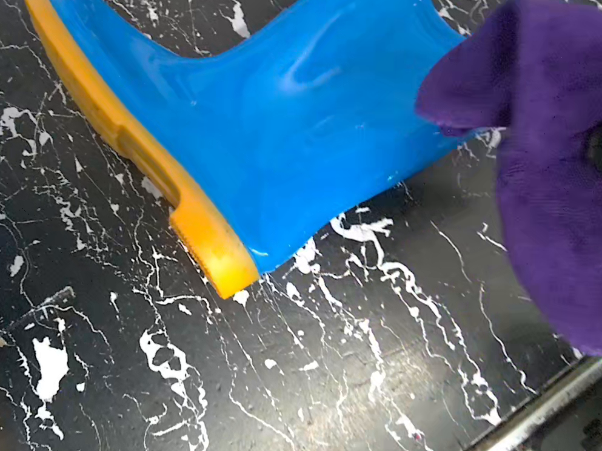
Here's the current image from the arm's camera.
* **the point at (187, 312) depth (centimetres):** 29.0
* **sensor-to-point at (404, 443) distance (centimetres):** 30.9
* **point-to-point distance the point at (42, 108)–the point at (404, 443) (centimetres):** 36.2
